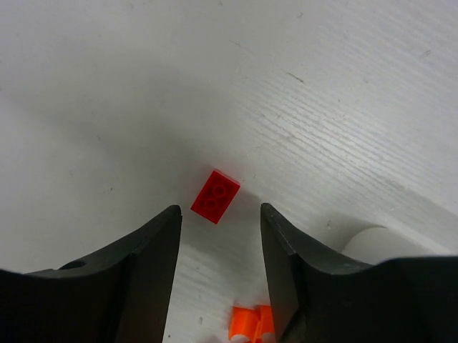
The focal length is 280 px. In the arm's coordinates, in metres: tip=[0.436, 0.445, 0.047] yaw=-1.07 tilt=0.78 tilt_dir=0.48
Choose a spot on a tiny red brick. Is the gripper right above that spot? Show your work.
Tiny red brick: at (220, 189)
Where the gripper would land: (220, 208)
Offset right in the image ≈ 0.000 m
Offset up in the image ≈ 0.010 m
Image right, in the arm's axes = (cos(yaw), sin(yaw)) = (cos(-1.07), sin(-1.07)) = (0.480, -0.877)
Image up, in the arm's axes = (-sin(yaw), cos(yaw)) = (0.877, 0.480)
Move = offset right * image right + offset up * image up = 0.000 * (0.480, -0.877) + 0.010 * (0.877, 0.480) = (0.009, 0.005) m
Target = tip + move = (0.436, 0.445) + (0.009, 0.005) = (0.445, 0.450) m
Length of the move = sqrt(0.009^2 + 0.005^2) = 0.010 m
Lined up (within 0.02 m)? 0.010 < 0.02, so yes
